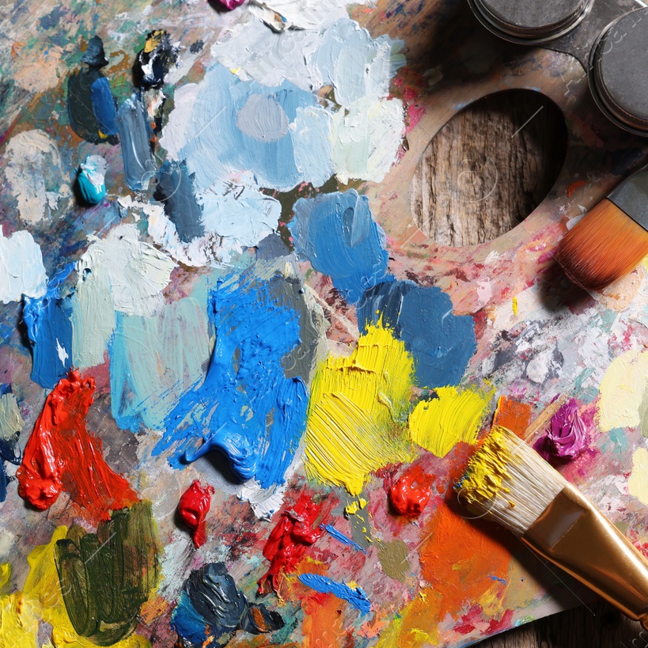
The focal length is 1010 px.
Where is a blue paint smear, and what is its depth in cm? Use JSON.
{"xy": [246, 386], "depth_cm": 30.9}
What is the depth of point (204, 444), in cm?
30.8
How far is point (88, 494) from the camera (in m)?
0.307
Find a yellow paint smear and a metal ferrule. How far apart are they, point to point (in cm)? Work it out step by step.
Yellow paint smear: at (360, 411), depth: about 31.0 cm
Metal ferrule: at (605, 562), depth: about 29.7 cm
Gap in the image plane: about 8.3 cm
Depth gap = 31.0 - 29.7 = 1.3 cm
Total distance = sqrt(gap in the image plane^2 + depth gap^2) = sqrt(8.3^2 + 1.3^2) = 8.4 cm
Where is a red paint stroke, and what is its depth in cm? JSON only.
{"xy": [71, 456], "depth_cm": 30.7}
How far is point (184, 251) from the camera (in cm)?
31.2
